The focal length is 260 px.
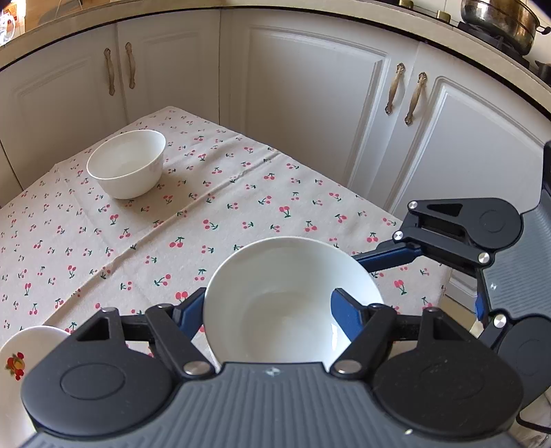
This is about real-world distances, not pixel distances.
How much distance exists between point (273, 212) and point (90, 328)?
0.789 ft

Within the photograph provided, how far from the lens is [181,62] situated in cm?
64.1

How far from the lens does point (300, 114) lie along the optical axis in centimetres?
72.1

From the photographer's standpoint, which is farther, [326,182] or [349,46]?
[349,46]

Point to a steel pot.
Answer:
(499, 20)

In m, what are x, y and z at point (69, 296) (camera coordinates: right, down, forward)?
(-0.211, 0.067, 0.198)

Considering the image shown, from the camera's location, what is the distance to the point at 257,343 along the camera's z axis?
0.148 metres

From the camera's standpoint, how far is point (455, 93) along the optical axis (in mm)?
400

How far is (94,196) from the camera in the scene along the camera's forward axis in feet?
0.954

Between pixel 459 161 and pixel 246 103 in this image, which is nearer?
pixel 459 161

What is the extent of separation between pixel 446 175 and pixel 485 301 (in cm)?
57.2

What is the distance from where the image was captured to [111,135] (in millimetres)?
397

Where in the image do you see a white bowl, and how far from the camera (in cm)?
(289, 293), 17.4 cm

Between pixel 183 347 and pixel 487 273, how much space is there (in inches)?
5.76

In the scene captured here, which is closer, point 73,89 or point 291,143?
point 73,89

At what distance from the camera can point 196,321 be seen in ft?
0.388

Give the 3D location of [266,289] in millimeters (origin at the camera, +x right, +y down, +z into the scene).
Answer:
(-4, 39, 170)

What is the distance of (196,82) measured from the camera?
29.08 inches

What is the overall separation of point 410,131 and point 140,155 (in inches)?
23.02
